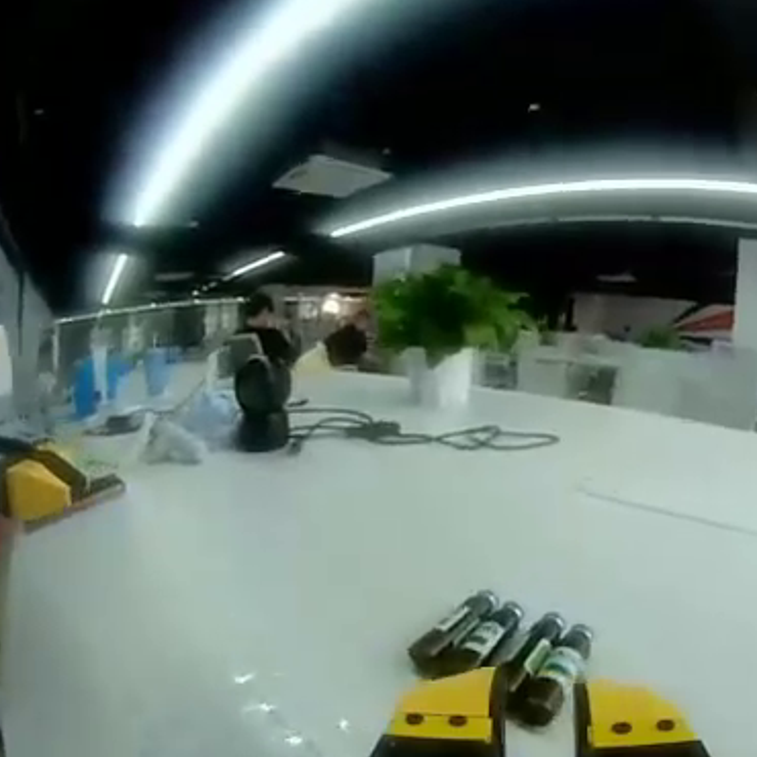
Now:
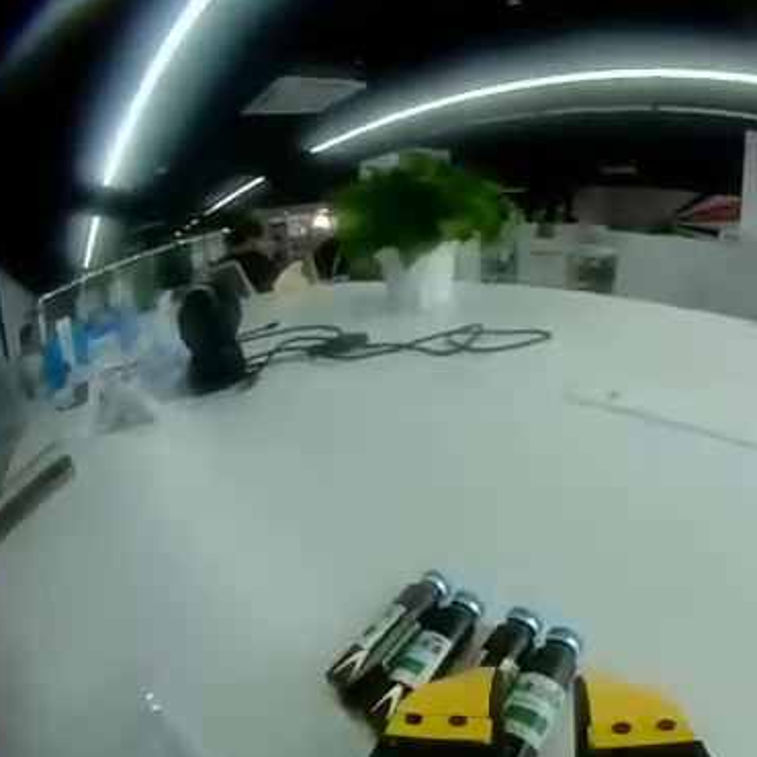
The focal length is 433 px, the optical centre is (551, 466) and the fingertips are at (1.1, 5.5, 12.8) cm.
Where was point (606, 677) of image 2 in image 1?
[606, 680]
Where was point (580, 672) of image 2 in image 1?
[581, 675]
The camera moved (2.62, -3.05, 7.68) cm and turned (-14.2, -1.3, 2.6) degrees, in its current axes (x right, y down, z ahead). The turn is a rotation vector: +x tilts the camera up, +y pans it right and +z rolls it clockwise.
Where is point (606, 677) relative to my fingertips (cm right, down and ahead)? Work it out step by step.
In image 1: (606, 680)
Lens distortion: large, but it has little effect on this depth
With the camera's turn undone = (606, 680) rotated by (14.2, 1.3, -2.6) degrees = (618, 557)
Parallax in y = 557 − 677 = -120 px
Pixels from centre = 557 − 466 = 91 px
Depth = (focal length × move down − pixels from centre × move ahead) ÷ parallax = (433 × (-3.05) − 91 × 7.68) ÷ (-120) = (-1320.65 − 698.88) ÷ (-120) = -2019.53 ÷ (-120) = 16.8 cm
Right of the camera ≈ 2.3 cm
Down from the camera ≈ 9.0 cm
Offset = (right, down, depth) − fingertips = (2.3, 9.0, 16.8) − (1.1, 5.5, 12.8) = (1.2, 3.5, 4.0) cm
Between the fingers? no
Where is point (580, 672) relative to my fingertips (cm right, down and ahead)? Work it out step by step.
In image 1: (581, 675)
Lens distortion: large, but it has little effect on this depth
With the camera's turn undone = (581, 675) rotated by (14.2, 1.3, -2.6) degrees = (595, 553)
Parallax in y = 553 − 672 = -119 px
Pixels from centre = 553 − 466 = 87 px
Depth = (focal length × move down − pixels from centre × move ahead) ÷ parallax = (433 × (-3.05) − 87 × 7.68) ÷ (-119) = (-1320.65 − 668.16) ÷ (-119) = -1988.81 ÷ (-119) = 16.7 cm
Right of the camera ≈ 1.2 cm
Down from the camera ≈ 8.6 cm
Offset = (right, down, depth) − fingertips = (1.2, 8.6, 16.7) − (1.1, 5.5, 12.8) = (0.1, 3.1, 3.9) cm
Between the fingers? no
